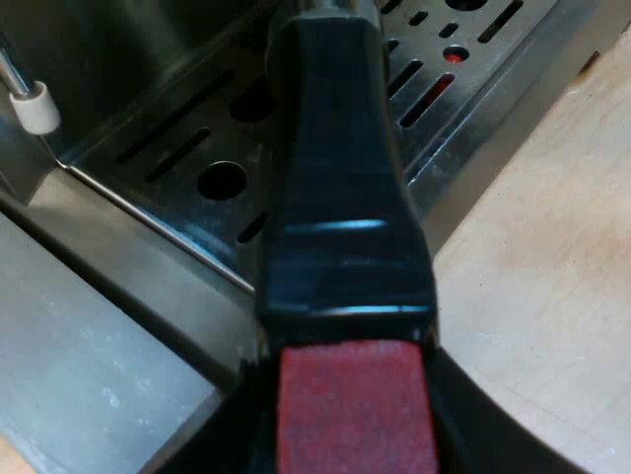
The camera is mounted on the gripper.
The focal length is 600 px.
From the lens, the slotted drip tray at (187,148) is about 24 cm away.
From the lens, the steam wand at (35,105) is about 21 cm away.
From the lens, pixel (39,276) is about 22 cm away.
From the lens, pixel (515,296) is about 26 cm away.
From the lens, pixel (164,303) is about 20 cm away.
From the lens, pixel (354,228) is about 9 cm away.
